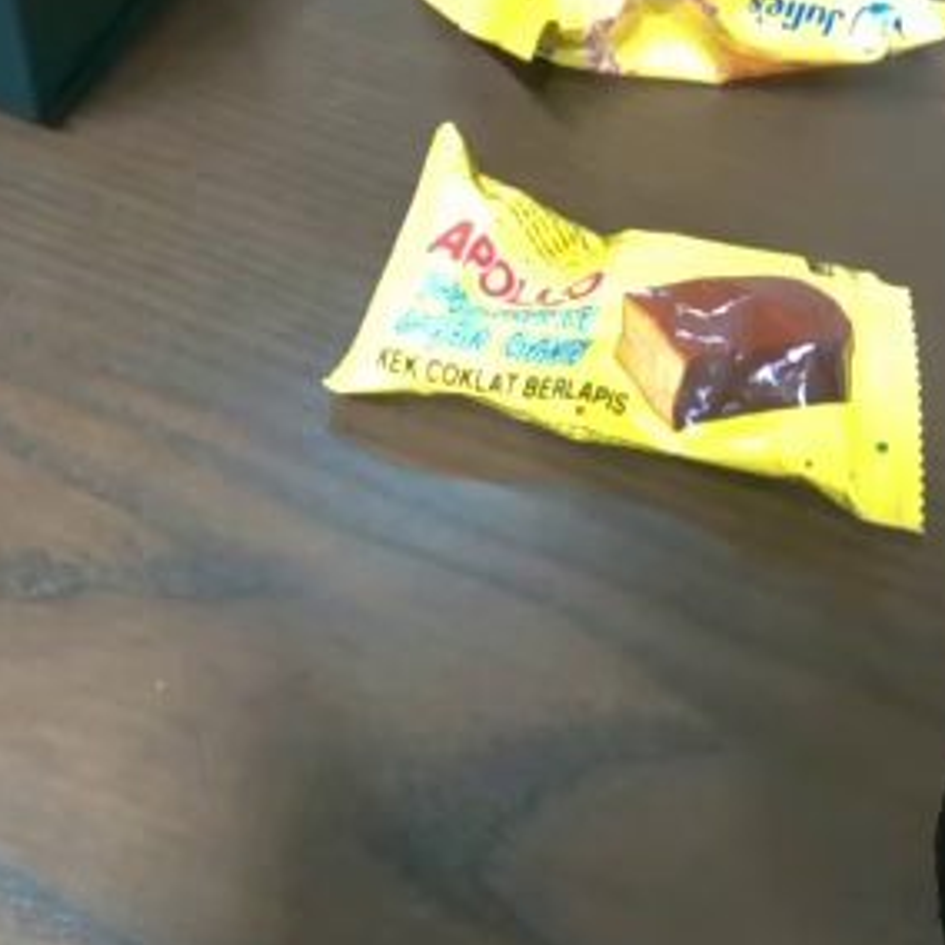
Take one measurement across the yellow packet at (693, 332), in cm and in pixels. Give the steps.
True size ≈ 10.2 cm
Endpoints: (391, 259), (915, 386)
Apparent size = sqrt((915 - 391)^2 + (386 - 259)^2) = 539 px
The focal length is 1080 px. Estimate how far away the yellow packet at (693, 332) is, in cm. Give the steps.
Depth = focal length * true size / apparent size = 1080 * 10.2 / 539 = 20.4 cm
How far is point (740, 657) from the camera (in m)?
0.195
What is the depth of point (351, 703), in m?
0.181
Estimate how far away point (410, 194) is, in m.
0.235
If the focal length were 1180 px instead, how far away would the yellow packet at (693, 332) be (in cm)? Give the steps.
Depth = focal length * true size / apparent size = 1180 * 10.2 / 539 = 22.3 cm
